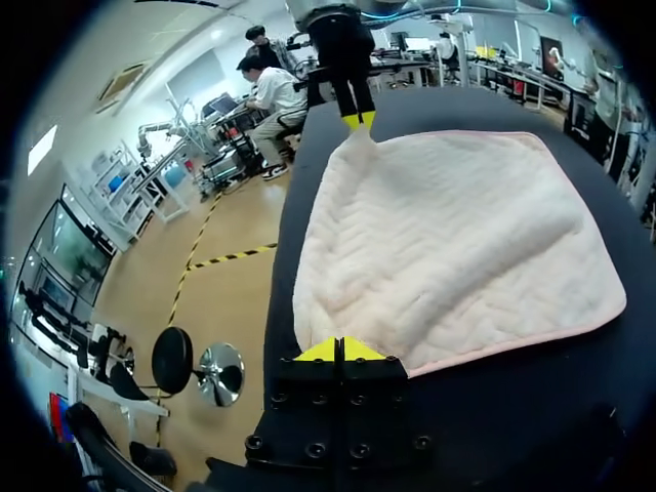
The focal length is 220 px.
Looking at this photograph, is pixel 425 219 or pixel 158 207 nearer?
pixel 425 219

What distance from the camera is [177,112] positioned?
1.696 m

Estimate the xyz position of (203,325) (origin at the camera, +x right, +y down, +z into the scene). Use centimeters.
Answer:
(-88.7, 46.4, 118.7)

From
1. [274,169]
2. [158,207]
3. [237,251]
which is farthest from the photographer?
[158,207]

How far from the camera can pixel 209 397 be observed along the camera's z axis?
87.0cm

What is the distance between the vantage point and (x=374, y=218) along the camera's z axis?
21.8 cm

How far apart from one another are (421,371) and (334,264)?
4.52 inches

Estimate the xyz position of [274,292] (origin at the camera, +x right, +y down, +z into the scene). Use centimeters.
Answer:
(-6.4, 3.8, 21.2)

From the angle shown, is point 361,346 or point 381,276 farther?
point 381,276

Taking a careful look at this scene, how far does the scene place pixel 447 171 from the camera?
235mm

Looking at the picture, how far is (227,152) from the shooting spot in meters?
2.112

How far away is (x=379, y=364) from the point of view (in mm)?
82

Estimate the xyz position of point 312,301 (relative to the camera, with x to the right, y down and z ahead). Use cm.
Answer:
(-2.0, 3.6, 16.5)

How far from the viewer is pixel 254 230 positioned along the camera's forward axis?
1582mm

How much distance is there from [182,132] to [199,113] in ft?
1.870

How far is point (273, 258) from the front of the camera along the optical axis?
135.2cm

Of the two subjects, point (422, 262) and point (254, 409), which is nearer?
point (422, 262)

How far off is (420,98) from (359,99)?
37.3 centimetres

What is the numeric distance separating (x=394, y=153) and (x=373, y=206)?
0.117 metres

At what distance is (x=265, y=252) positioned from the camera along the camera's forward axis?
4.600 feet

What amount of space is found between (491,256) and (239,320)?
1.274 m

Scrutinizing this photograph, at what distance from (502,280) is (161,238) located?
10.418 feet

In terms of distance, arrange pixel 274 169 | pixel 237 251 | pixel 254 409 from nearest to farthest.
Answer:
1. pixel 254 409
2. pixel 237 251
3. pixel 274 169
